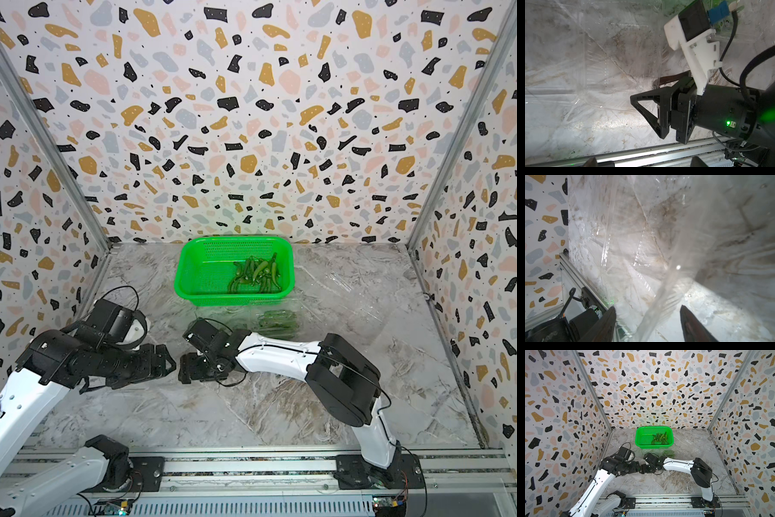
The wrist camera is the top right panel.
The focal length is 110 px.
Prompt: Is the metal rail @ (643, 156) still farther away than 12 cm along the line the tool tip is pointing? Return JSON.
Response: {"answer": true}

